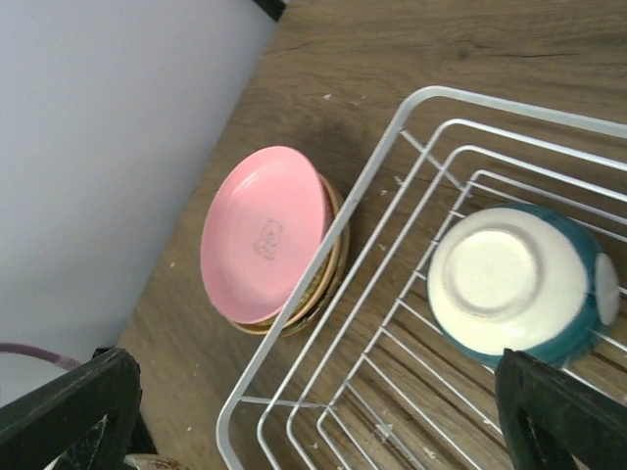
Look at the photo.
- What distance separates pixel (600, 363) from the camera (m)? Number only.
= 0.248
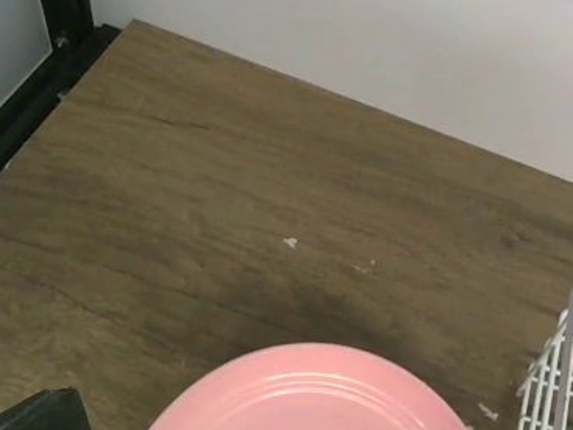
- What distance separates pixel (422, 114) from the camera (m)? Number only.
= 0.536
